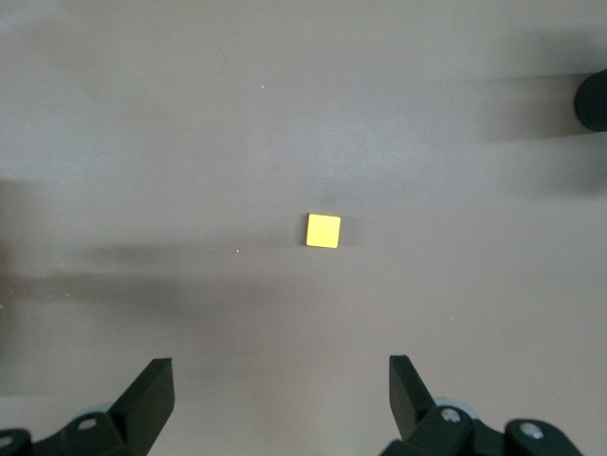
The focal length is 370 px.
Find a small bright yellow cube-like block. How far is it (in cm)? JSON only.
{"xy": [323, 227], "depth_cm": 57.6}
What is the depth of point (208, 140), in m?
0.61
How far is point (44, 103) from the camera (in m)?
0.60
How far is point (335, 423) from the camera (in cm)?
66.5
